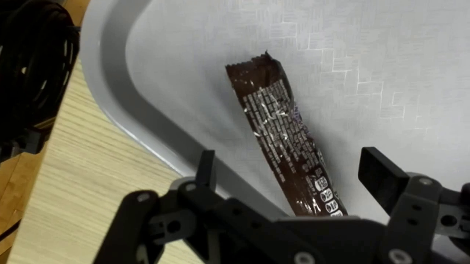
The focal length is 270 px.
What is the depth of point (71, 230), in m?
0.201
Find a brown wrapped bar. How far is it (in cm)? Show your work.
Location: (279, 139)
Edges: (261, 151), (308, 130)
Size in the image = sqrt((308 - 261)^2 + (151 - 130)^2) = 51 px
Real size ≈ 3.1 cm
Distance from the camera = focal length * real size / size in the image = 270 * 3.1 / 51 = 16.4 cm
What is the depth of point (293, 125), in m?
0.154
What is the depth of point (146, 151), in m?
0.187
